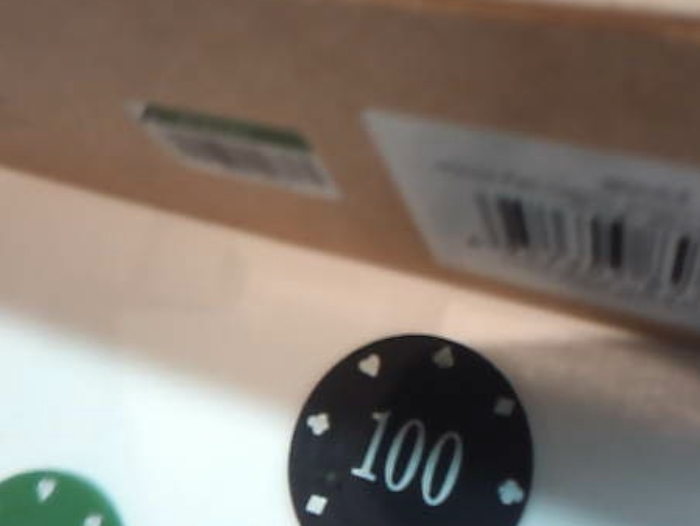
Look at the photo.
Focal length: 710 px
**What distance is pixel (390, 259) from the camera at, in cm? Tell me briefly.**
Approximately 12 cm.

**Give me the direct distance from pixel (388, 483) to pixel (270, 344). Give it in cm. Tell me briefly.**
I get 3 cm.

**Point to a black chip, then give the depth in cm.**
(410, 462), 11 cm

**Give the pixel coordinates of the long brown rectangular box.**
(211, 60)

